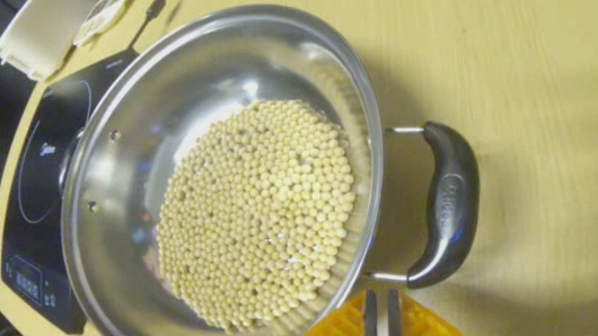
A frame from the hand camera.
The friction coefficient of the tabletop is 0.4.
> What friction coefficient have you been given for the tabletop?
0.4
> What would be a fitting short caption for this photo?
Pale round beans in a steel pot
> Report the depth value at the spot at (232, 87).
Roughly 29.5 cm from the viewpoint.
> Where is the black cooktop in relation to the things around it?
The cooktop is on the table next to the metal pot, which partly hides it.
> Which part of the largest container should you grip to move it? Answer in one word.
Handle
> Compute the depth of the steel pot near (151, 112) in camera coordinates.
Close to 30.2 cm.
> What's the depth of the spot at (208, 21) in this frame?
Its depth is about 25.1 cm.
